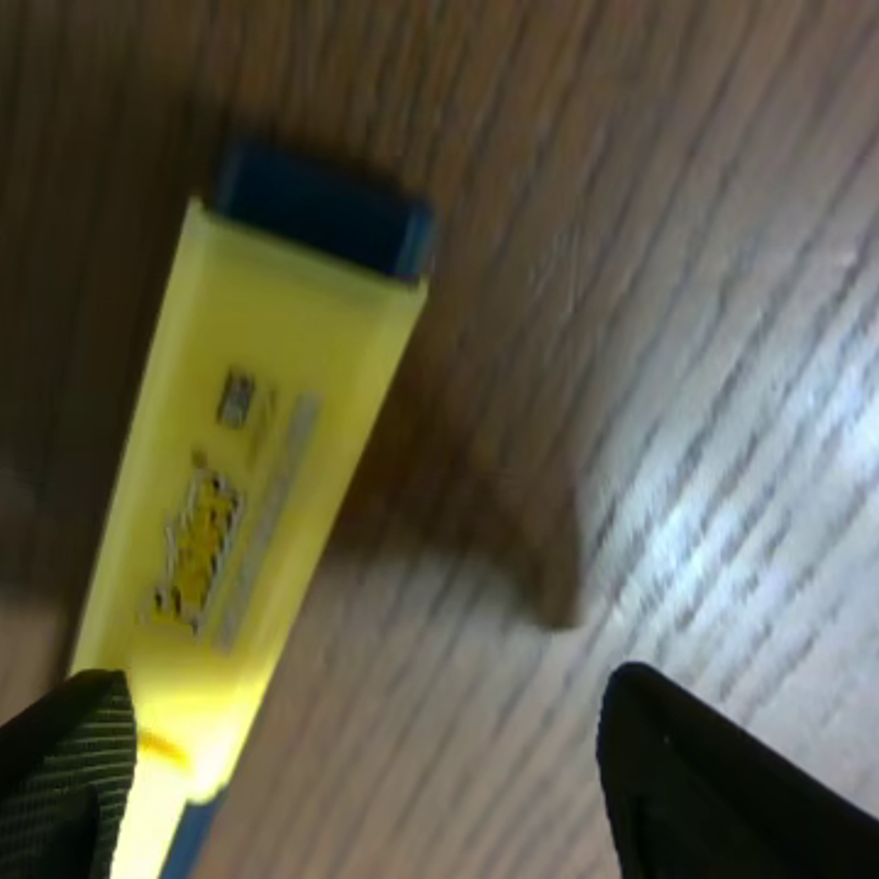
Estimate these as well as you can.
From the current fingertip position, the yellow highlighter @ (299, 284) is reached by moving 0.006 metres left, 0.052 metres up and 0.005 metres forward.
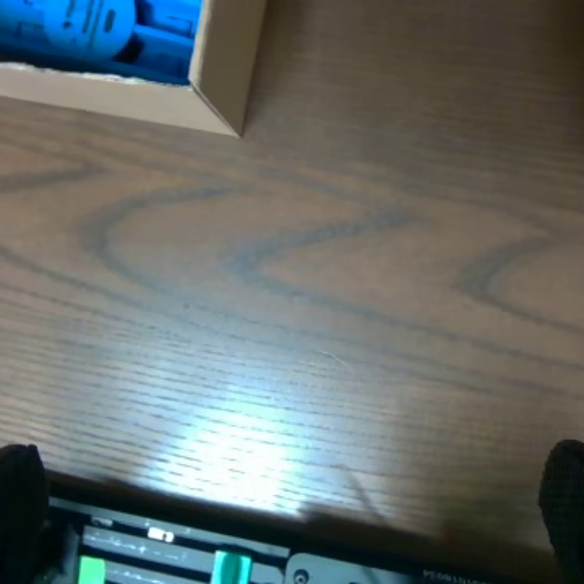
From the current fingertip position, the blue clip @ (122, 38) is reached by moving 0.095 metres left, 0.078 metres up and 0.254 metres forward.
